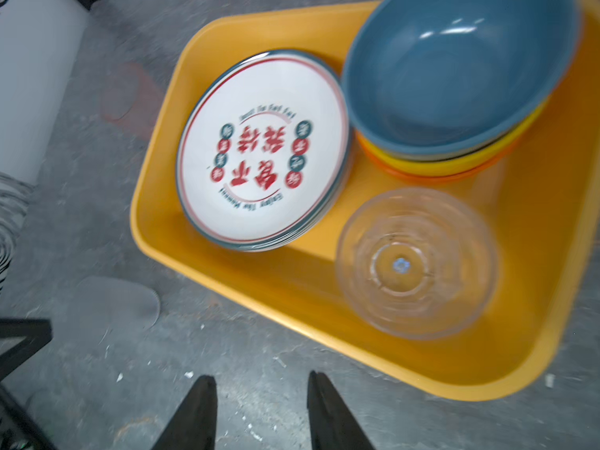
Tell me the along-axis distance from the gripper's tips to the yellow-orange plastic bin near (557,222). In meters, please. About 0.081 m.
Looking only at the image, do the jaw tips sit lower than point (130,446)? No.
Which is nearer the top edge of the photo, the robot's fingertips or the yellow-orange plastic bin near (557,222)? The yellow-orange plastic bin near (557,222).
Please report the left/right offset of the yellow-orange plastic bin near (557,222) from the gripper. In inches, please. 7.1 in right.
